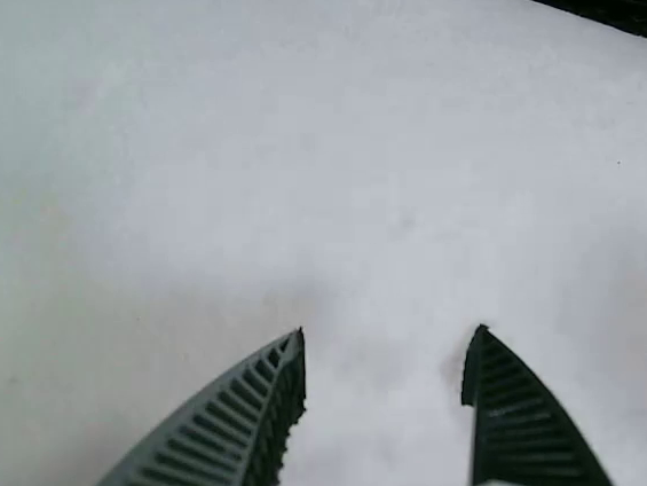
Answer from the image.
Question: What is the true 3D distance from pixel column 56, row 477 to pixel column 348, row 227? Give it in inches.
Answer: approx. 5.2 in

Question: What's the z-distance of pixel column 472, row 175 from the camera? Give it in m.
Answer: approx. 0.230 m

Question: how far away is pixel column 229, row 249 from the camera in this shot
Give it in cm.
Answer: approx. 20.5 cm

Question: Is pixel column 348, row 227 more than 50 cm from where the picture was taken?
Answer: no

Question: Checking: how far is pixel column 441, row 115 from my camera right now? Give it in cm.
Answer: approx. 24.7 cm

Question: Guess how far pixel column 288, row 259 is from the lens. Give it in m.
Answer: approx. 0.204 m

